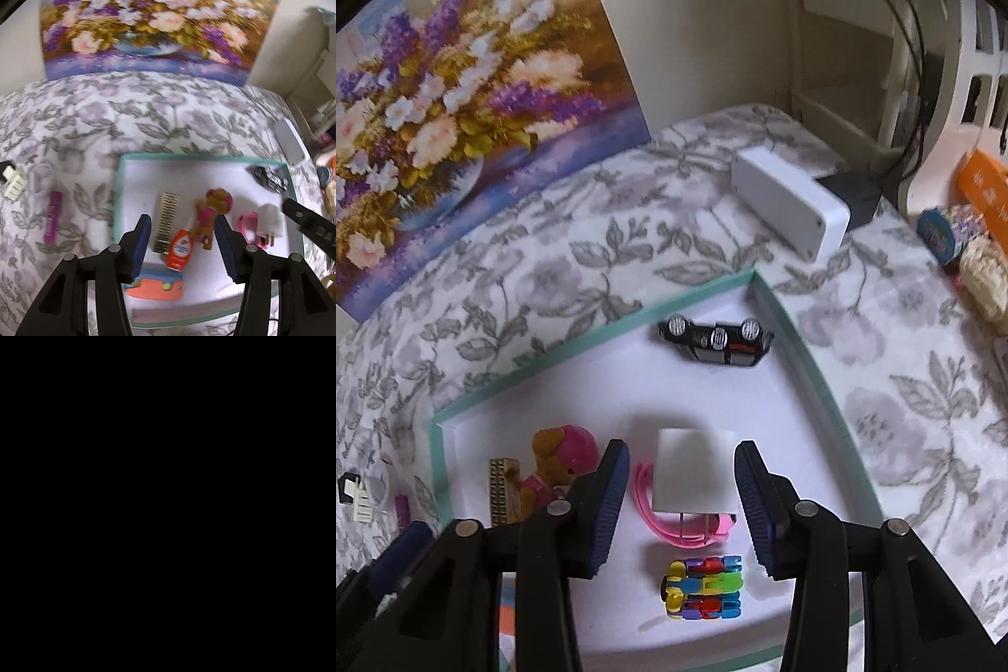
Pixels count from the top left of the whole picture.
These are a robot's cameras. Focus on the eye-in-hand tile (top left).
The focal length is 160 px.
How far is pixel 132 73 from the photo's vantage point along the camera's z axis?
349 millimetres

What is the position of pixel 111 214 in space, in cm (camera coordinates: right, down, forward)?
(-7.9, 6.4, 20.5)

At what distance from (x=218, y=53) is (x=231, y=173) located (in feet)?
1.004

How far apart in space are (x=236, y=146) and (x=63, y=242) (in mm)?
338

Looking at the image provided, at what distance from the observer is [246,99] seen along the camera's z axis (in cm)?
36.2

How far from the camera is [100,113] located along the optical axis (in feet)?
0.891

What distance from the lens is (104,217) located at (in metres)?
0.202

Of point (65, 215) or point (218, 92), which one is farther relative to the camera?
point (218, 92)

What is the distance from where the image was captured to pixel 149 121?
0.925 ft

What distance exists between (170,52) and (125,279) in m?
0.425

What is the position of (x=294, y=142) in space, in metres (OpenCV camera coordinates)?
(0.277, -0.063, 0.266)

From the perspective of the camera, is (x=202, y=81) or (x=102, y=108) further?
(x=202, y=81)

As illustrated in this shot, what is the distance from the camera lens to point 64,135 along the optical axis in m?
0.251

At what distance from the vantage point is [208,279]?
17.5cm

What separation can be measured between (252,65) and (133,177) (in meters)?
0.411

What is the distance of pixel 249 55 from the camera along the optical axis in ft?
0.975

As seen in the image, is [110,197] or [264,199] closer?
[110,197]
